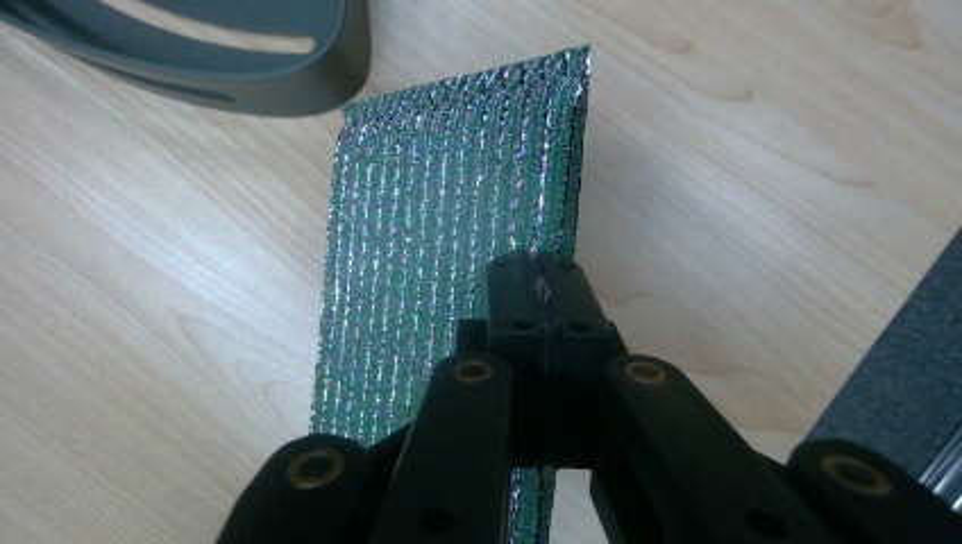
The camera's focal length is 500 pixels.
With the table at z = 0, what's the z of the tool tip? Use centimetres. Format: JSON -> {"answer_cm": 9.8}
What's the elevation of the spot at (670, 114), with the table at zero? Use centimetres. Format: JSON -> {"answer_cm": 0.0}
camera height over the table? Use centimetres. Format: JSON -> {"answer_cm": 21.0}
